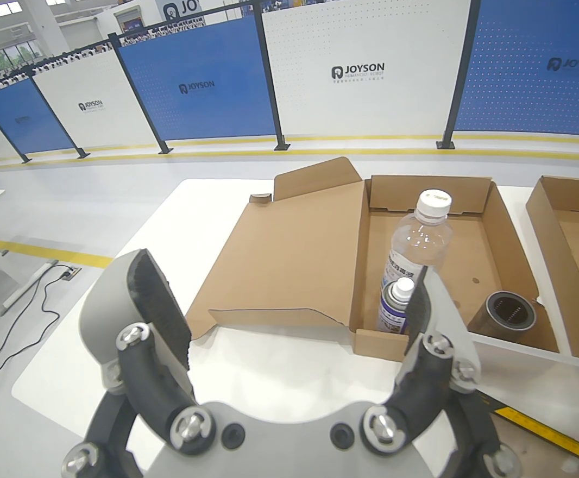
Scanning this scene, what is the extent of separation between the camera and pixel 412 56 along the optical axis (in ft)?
6.181

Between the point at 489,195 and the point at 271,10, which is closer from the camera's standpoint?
the point at 489,195

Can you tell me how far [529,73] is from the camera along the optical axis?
172.5 cm

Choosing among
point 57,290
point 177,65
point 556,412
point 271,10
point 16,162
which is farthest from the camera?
point 16,162

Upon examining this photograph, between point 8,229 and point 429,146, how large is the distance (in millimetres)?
3902

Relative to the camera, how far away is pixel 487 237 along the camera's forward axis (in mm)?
437

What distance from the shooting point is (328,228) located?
0.441 meters

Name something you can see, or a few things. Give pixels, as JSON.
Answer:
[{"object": "clear bottle", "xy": [423, 236]}]

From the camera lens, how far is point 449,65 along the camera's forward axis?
73.06 inches

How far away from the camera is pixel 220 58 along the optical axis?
2.231 meters

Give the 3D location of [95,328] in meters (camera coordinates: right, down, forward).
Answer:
(-0.065, 0.030, 0.083)

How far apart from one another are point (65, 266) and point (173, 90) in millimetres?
1878

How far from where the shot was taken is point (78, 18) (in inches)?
104.82

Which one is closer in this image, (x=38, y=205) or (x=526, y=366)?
(x=526, y=366)

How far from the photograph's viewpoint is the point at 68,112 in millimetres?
3083

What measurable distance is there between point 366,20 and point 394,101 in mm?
605

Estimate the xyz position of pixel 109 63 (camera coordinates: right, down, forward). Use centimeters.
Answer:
(-177.2, -173.9, 250.3)

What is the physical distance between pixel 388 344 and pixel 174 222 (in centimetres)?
52.5
